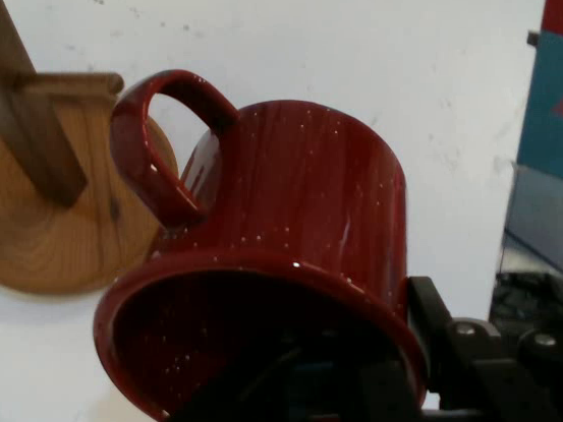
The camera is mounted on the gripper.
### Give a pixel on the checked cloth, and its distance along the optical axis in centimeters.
I can't answer that: there isn't a checked cloth in the photo.

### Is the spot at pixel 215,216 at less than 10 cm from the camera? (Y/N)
N

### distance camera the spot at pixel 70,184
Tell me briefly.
Looking through the camera, the spot at pixel 70,184 is about 39.4 cm away.

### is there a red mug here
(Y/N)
Y

